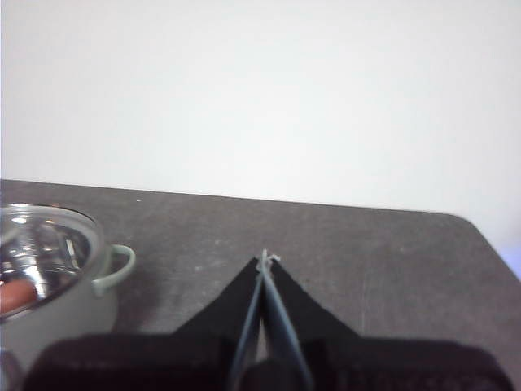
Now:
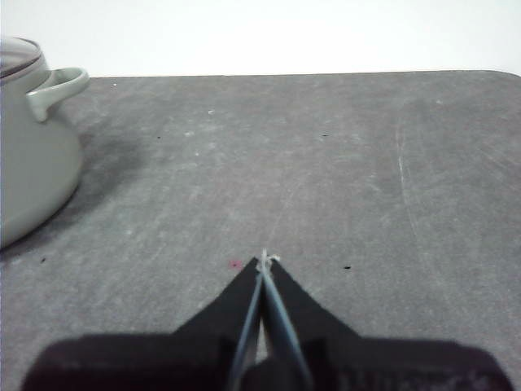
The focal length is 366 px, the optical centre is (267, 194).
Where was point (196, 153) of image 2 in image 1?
[203, 292]
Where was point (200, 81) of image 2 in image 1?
[210, 202]
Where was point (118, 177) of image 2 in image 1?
[141, 316]
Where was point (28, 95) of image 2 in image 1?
[94, 281]
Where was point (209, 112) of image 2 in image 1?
[216, 243]
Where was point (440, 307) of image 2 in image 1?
out of view
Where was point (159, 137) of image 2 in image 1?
[174, 270]
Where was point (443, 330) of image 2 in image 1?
out of view
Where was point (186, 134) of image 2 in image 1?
[196, 269]
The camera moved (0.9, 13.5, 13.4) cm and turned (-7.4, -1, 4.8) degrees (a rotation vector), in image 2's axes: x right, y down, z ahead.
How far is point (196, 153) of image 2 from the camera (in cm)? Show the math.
Same point in image 1: (203, 292)
Lens distortion: small
With the camera's turn undone = (203, 292) rotated by (7.4, 1, -4.8) degrees = (217, 247)
Disparity in y = 247 - 153 = 94 px
Pixels from centre = 247 - 194 = 53 px
Depth = (focal length · move down - pixels from centre · move ahead) / disparity = (366 · 13.5 - 53 · 13.4) / 94 = (4941 - 710.2) / 94 = 4230.8 / 94 = 45.0 cm
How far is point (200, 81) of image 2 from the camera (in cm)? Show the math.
Same point in image 1: (210, 202)
Lens distortion: small
With the camera's turn undone = (210, 202) rotated by (7.4, 1, -4.8) degrees = (215, 159)
Disparity in y = 159 - 81 = 78 px
Pixels from centre = 159 - 194 = -35 px
Depth = (focal length · move down - pixels from centre · move ahead) / disparity = (366 · 13.5 - (-35) · 13.4) / 78 = (4941 - (-469)) / 78 = 5410 / 78 = 69.4 cm
